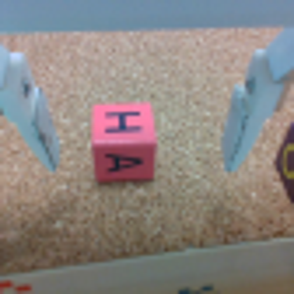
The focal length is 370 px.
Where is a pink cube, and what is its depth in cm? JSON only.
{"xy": [124, 138], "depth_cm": 20.4}
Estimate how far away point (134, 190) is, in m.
0.222
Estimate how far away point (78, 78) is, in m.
0.291
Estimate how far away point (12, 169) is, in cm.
23.0
